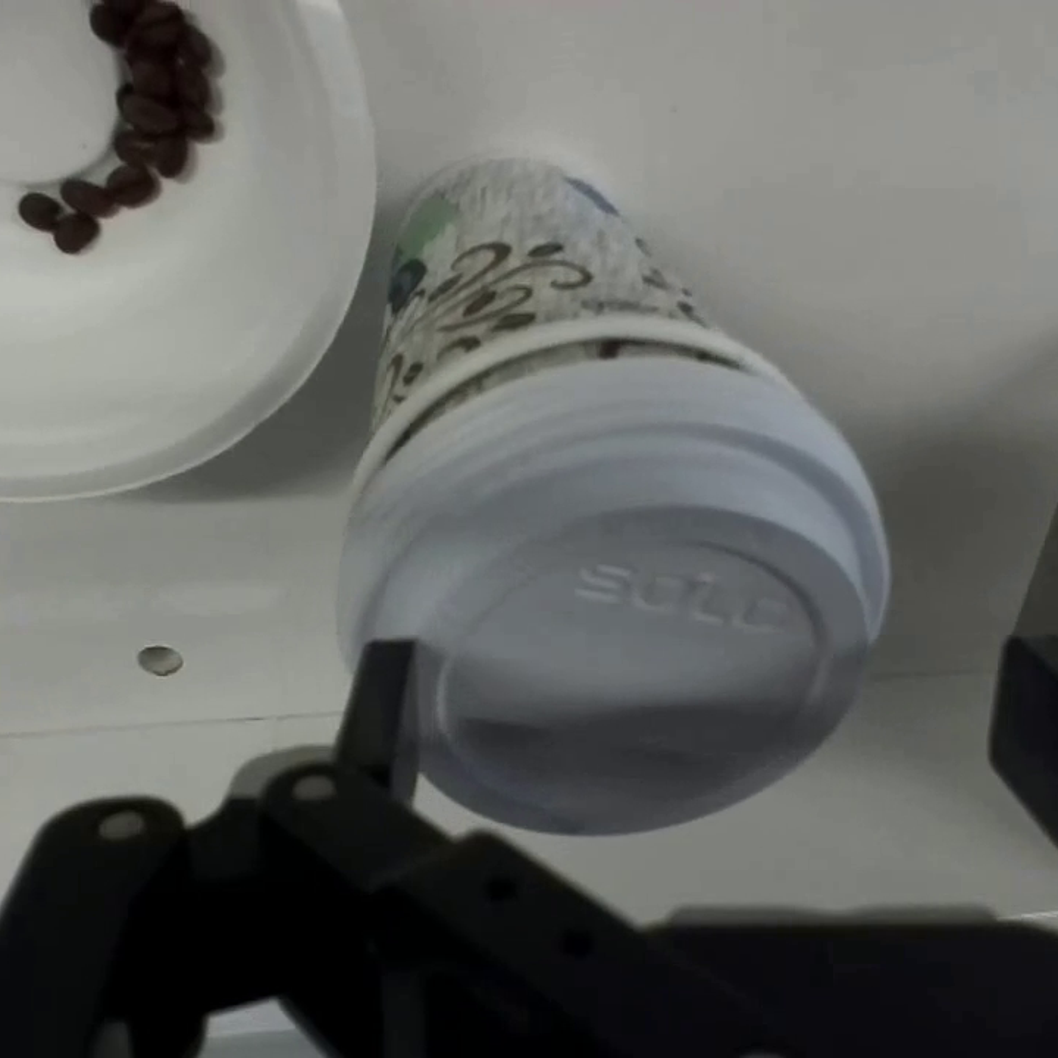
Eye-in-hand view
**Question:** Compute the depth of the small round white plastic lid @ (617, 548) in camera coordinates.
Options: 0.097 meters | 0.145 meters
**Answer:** 0.145 meters

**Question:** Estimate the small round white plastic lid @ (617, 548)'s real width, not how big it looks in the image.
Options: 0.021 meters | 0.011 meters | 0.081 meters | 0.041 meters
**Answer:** 0.081 meters

